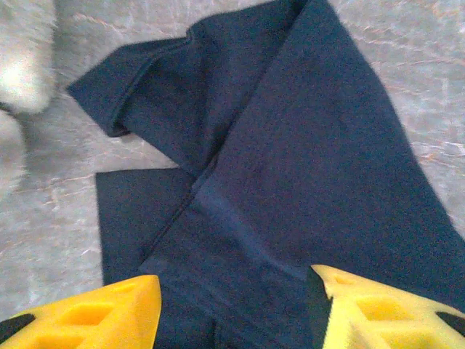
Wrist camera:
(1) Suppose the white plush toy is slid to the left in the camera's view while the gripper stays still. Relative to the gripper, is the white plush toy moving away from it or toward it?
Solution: away from it
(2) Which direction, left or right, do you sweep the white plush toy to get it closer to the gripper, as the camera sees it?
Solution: right
